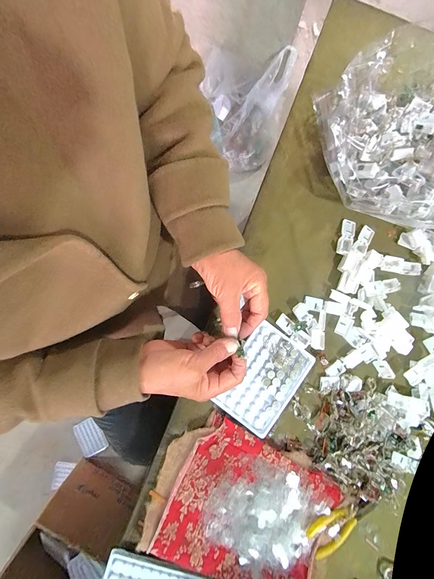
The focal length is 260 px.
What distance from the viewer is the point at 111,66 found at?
0.163 m

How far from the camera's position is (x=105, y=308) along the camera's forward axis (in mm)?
264

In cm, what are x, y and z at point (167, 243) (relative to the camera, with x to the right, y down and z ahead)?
(-7.6, -7.0, 39.1)

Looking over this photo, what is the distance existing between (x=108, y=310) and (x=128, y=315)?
89mm

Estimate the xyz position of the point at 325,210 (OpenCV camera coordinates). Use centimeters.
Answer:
(16.6, -12.1, 39.3)

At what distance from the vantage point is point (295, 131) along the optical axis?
1.343 ft

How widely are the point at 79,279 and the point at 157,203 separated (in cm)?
11.6

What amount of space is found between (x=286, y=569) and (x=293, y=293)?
33.8 centimetres

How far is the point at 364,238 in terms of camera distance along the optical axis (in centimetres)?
38.6

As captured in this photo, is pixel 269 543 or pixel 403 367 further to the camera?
pixel 403 367

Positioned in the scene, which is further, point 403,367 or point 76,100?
point 403,367

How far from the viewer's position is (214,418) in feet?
1.116

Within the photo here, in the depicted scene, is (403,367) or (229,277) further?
(403,367)

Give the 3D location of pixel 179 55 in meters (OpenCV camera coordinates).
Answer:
(-0.038, -0.232, 0.253)

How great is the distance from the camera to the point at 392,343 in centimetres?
35.8

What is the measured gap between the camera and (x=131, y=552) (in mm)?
316

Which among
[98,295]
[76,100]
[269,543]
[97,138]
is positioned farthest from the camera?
[269,543]

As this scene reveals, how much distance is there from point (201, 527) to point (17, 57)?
1.514ft

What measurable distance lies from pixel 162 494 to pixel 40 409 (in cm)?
18.8

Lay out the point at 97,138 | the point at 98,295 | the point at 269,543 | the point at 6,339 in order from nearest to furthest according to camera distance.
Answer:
the point at 97,138
the point at 6,339
the point at 98,295
the point at 269,543

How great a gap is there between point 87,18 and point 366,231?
393 millimetres

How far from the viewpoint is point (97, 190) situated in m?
0.213

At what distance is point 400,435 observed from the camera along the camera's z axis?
34.2 centimetres
